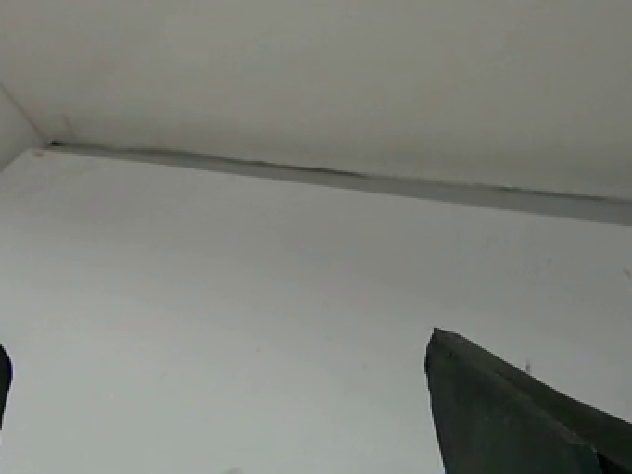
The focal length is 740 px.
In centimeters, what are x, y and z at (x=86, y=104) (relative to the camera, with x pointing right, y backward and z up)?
(-28.2, -87.9, 16.3)

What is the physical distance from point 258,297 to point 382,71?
18.6 cm

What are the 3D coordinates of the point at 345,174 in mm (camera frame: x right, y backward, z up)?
(24, -632, 53)

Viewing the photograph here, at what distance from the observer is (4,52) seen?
910 mm

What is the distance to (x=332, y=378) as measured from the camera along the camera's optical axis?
1.501 feet

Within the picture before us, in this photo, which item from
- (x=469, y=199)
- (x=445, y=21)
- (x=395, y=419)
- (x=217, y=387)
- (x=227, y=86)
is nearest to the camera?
(x=395, y=419)

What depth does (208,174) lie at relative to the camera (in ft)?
2.365

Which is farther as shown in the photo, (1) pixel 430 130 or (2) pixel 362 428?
(1) pixel 430 130

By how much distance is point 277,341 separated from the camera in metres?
0.502

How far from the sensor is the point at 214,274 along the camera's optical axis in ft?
1.948

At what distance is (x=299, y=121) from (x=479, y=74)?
195mm

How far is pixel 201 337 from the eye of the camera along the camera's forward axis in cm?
54.1

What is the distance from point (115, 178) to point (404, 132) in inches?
15.14

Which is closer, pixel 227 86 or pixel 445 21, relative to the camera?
pixel 445 21

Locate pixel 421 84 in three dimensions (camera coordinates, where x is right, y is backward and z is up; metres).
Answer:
(0.071, -0.512, 0.104)

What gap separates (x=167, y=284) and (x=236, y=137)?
17.7cm

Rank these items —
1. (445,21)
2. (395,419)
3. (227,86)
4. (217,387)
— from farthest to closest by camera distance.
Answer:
(227,86)
(217,387)
(445,21)
(395,419)

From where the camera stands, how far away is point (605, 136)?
17.91 inches

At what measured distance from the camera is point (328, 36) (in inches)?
20.91

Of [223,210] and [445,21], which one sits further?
[223,210]

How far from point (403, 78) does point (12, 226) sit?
53.8 cm

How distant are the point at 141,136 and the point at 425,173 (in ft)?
1.309

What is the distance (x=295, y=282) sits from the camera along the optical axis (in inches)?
21.39
